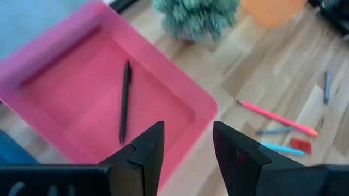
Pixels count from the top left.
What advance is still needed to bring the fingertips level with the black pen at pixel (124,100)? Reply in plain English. Moving straight along its axis, the tool tip reaches the level of the black pen at pixel (124,100) after 18.2 cm.
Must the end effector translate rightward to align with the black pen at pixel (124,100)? No
